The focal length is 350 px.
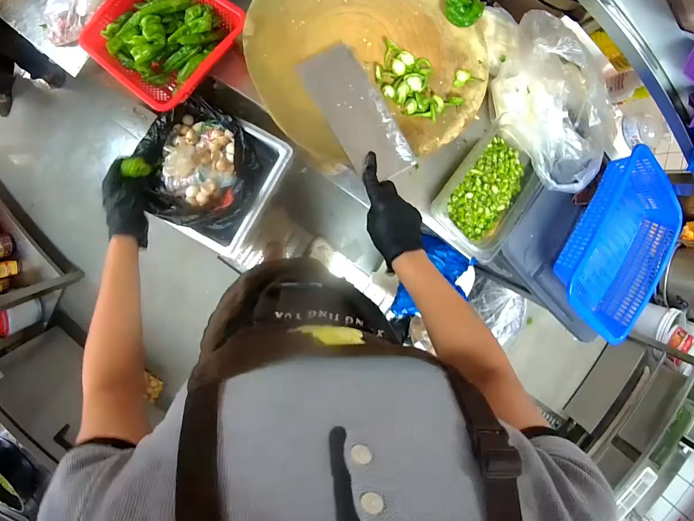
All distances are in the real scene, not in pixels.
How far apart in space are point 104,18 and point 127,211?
464 mm

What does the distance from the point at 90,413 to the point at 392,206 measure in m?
0.46

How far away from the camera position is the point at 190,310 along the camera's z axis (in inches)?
59.13

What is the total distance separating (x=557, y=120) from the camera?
0.57 m

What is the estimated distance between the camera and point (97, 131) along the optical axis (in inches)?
48.35

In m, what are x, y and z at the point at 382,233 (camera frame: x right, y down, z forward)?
(0.048, -0.037, 0.483)

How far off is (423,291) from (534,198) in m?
0.39

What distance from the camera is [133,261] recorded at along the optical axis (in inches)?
15.40

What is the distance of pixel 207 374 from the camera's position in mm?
231

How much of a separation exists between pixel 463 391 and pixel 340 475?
11.9 cm

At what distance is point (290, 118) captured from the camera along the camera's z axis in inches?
21.45

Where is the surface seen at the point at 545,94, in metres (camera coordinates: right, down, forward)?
(0.401, -0.317, 0.560)

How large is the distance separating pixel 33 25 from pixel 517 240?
4.140 feet

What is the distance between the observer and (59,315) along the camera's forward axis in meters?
1.21

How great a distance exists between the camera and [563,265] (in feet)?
2.19

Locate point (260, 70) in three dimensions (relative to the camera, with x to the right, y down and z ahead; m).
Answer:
(-0.137, -0.312, 0.506)

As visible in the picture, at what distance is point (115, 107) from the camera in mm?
1229

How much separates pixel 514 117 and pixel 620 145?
2.134 ft
